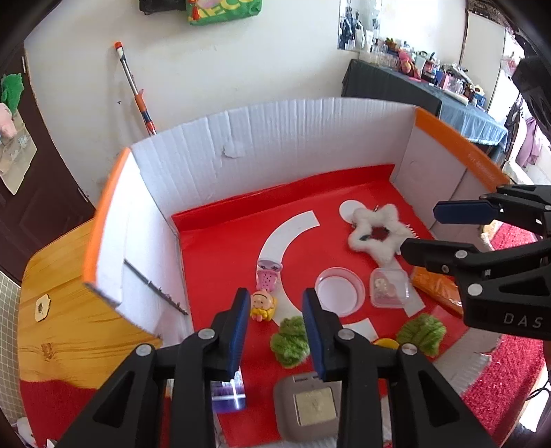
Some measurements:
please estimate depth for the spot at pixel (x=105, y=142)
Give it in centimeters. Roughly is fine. 87
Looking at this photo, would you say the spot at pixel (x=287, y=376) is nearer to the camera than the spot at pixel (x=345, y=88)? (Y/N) Y
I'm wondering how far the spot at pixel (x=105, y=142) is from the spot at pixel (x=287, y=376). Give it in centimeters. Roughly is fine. 136
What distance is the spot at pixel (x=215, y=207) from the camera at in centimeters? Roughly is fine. 20
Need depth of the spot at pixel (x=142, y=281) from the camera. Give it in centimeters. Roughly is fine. 11
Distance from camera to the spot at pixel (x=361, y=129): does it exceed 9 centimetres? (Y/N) Y
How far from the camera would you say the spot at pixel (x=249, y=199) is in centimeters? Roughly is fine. 20
